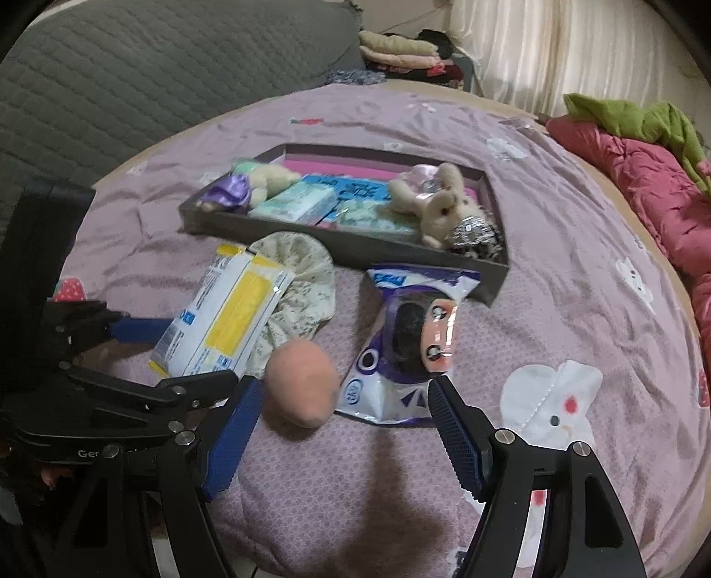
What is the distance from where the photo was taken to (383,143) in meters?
0.450

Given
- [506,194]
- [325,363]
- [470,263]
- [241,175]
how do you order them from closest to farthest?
[325,363] < [470,263] < [241,175] < [506,194]

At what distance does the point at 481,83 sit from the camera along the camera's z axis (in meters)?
1.918

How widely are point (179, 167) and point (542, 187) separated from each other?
603 mm

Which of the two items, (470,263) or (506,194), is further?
(506,194)

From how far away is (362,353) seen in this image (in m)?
0.157

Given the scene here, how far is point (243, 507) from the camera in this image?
105 mm

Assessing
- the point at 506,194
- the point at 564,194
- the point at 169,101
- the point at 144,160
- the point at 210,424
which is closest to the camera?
the point at 210,424

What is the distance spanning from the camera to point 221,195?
0.222m

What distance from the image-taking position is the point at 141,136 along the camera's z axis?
0.482 metres

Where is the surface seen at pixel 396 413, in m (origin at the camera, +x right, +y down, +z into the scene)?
(0.023, 0.067, 0.142)

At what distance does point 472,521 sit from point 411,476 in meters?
0.045

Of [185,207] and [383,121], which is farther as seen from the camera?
[383,121]

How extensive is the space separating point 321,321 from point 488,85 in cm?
287.5

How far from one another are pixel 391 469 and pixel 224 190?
0.243 m

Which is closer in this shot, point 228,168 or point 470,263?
point 470,263

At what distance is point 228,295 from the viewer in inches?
7.18

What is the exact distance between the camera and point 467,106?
2.513 ft

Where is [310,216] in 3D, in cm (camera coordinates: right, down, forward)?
(-3.9, -6.4, 24.2)

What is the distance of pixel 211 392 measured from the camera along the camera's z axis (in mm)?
135

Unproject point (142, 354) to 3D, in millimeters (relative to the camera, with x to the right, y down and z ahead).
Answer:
(-162, 47, 166)

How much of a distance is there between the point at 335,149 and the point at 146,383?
0.375m
